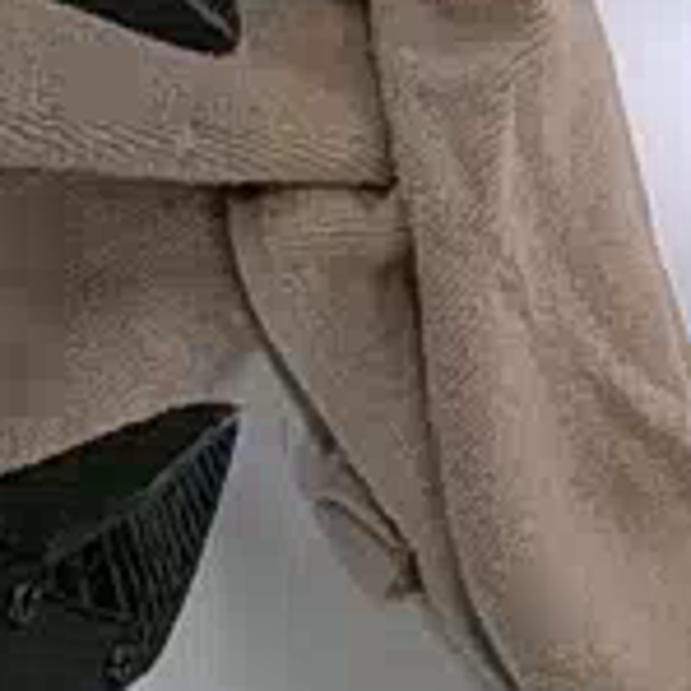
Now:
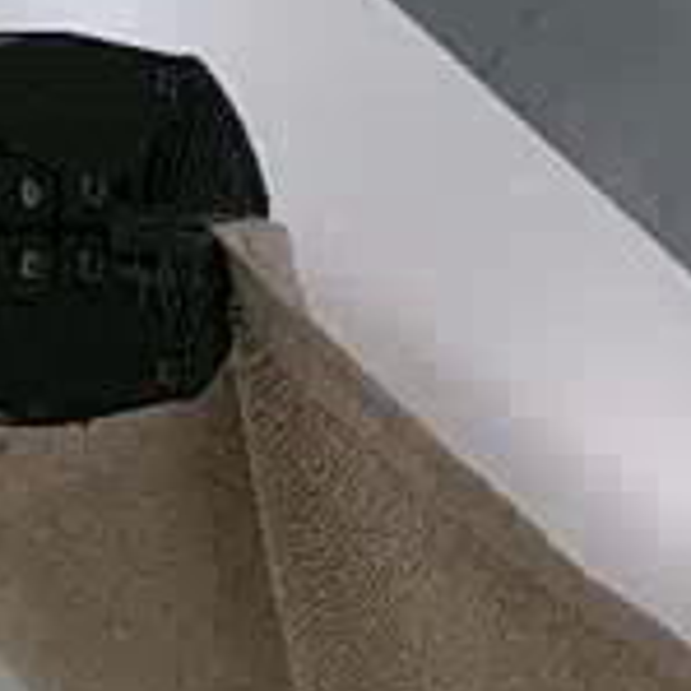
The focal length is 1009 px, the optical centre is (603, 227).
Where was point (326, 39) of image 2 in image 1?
out of view
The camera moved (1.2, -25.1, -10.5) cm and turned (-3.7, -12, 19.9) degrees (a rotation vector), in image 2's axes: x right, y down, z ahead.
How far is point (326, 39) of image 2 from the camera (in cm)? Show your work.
Match in image 1: out of view, so can't triangulate
Depth ≈ 49.0 cm
